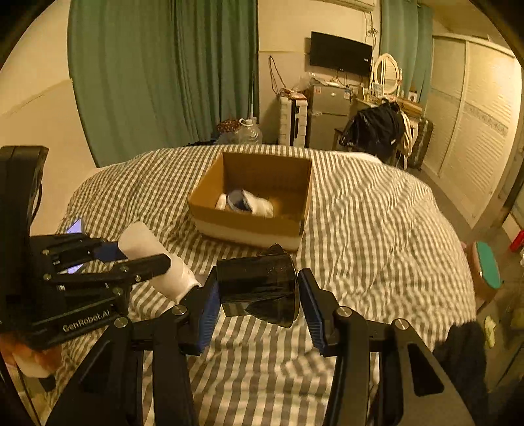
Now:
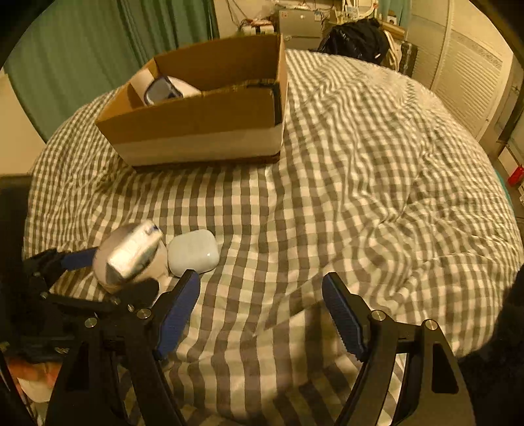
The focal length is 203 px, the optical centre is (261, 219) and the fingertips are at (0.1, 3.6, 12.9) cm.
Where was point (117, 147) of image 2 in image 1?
[198, 221]
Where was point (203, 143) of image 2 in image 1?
[256, 237]
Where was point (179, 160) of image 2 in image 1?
[236, 241]
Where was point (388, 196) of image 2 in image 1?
[360, 279]
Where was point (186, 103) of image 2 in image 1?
[254, 218]
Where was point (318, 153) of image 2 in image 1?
[319, 252]
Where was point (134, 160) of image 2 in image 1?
[206, 231]
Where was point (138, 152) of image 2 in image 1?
[211, 229]
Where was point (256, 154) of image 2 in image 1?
[285, 248]
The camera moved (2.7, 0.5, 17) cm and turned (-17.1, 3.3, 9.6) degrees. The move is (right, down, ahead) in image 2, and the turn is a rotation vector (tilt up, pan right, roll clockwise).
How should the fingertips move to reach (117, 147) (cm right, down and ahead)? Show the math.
In image 1: (198, 221)
Lens distortion: too large to triangulate
Estimated depth ≈ 19.4 cm
Right of the camera ≈ -18.1 cm
Down from the camera ≈ -9.0 cm
Offset = (right, down, depth) − fingertips = (-18.1, -9.0, 19.4) − (0.1, 3.6, 12.9) = (-18.2, -12.6, 6.5) cm
Would closing now pinch that exact spot? no
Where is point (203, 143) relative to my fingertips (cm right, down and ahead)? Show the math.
In image 1: (256, 237)
Lens distortion: too large to triangulate
Estimated depth ≈ 19.4 cm
Right of the camera ≈ -6.1 cm
Down from the camera ≈ -8.0 cm
Offset = (right, down, depth) − fingertips = (-6.1, -8.0, 19.4) − (0.1, 3.6, 12.9) = (-6.2, -11.6, 6.5) cm
Would closing now pinch that exact spot? no
